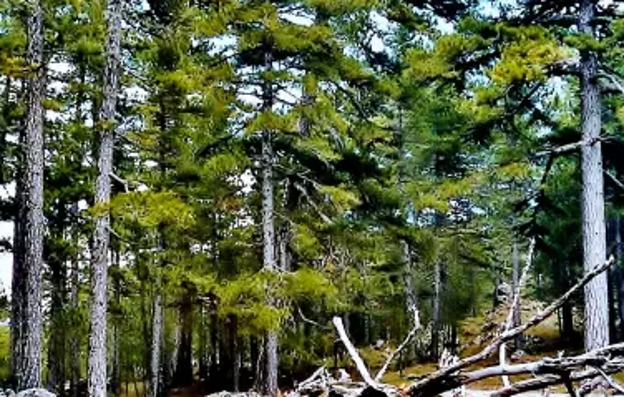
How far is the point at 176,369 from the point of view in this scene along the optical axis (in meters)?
24.4

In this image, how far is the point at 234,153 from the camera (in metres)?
14.4

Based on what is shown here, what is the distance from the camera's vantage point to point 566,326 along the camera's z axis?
2475 centimetres

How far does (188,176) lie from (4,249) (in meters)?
5.83

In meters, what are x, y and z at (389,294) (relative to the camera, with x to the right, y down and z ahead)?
(2.43, 3.07, 22.56)

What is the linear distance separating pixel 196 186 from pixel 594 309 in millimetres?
8524

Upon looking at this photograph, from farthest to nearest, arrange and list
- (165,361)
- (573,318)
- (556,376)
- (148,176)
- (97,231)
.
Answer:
(573,318), (165,361), (148,176), (97,231), (556,376)

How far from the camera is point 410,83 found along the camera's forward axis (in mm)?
16087

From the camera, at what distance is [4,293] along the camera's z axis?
64.9 feet

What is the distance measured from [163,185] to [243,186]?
1.89m

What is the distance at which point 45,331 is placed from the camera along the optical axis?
2035 centimetres

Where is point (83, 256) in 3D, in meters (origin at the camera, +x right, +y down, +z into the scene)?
(-6.36, 1.61, 19.10)

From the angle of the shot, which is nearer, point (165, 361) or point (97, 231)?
point (97, 231)

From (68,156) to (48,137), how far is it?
0.82 meters

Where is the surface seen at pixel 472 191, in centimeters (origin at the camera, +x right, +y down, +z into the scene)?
(469, -18, 2127)

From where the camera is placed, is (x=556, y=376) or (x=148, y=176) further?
(x=148, y=176)

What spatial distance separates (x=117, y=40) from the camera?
38.4 feet

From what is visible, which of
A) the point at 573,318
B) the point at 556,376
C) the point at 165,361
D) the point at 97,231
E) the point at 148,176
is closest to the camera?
the point at 556,376

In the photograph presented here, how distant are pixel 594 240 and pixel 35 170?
9683mm

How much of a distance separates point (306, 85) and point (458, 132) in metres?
4.75

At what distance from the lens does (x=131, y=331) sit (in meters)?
23.4

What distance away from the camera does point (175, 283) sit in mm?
15096

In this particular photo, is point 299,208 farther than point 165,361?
No
